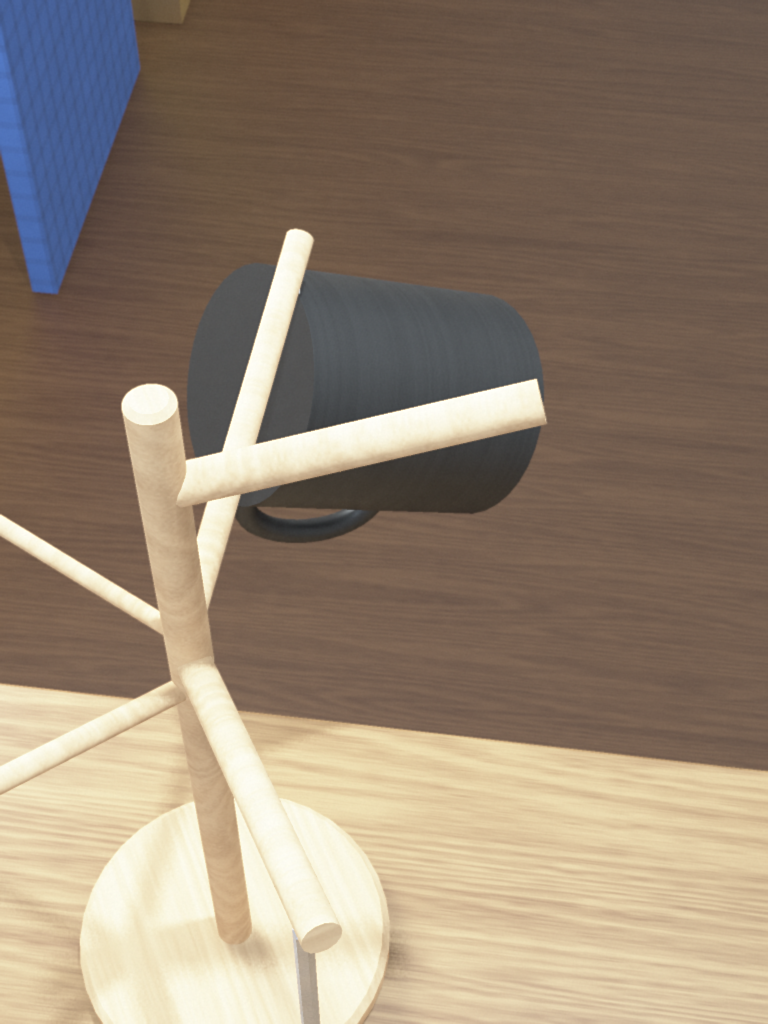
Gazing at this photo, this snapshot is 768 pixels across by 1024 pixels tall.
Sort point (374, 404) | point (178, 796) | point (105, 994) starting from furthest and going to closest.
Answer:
point (178, 796) > point (105, 994) > point (374, 404)

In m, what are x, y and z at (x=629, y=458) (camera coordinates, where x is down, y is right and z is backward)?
(-0.061, 0.282, -1.851)

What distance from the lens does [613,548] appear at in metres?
1.77

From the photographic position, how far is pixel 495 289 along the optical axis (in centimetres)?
202.5

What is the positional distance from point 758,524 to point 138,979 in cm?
126.0

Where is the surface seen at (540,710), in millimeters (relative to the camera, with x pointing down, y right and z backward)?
(202, 159, -1641)

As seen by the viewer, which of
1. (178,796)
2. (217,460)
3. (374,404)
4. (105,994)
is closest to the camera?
(217,460)

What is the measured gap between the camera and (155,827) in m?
0.70

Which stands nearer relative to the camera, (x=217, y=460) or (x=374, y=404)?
(x=217, y=460)

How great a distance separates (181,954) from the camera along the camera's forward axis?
663 millimetres

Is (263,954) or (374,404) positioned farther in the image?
(263,954)

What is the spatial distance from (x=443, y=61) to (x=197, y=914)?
184.4cm

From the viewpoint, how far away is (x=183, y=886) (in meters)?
0.68

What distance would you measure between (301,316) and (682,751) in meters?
1.14

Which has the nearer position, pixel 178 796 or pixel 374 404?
pixel 374 404

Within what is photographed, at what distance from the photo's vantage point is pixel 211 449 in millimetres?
611

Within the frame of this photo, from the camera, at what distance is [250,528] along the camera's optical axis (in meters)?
0.65

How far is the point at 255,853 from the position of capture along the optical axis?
69.1cm

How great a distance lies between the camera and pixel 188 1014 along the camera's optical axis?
647mm

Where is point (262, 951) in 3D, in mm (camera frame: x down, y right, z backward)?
(181, -50, -663)

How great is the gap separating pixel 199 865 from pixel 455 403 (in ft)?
1.08

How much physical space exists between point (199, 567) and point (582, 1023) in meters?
0.30

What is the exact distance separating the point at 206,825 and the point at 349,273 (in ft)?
4.97
